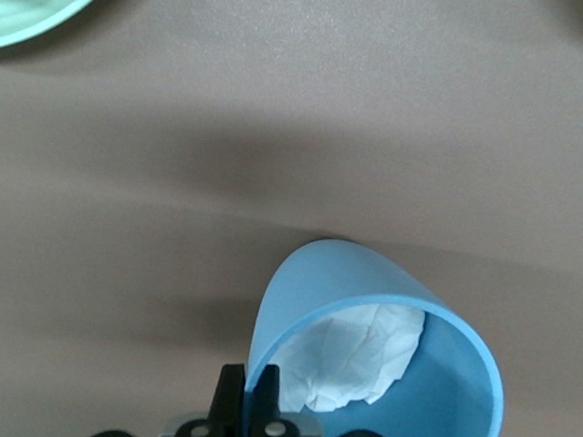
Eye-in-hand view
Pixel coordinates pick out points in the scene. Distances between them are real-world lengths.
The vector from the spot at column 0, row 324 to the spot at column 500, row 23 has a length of 0.286 meters.
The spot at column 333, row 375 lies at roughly 0.201 meters from the camera.
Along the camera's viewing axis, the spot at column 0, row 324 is 0.251 meters out.
